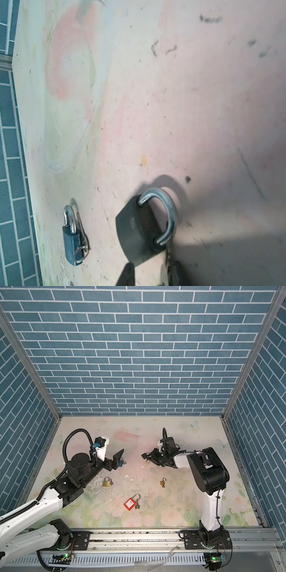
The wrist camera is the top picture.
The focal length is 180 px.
In the left-right direction, how far is the key at (166,267) from the fingers? Reply in plain English.
Answer:
Centering the tool tip on the key at (166,267) calls for a sideways translation of 1.0 centimeters to the right.
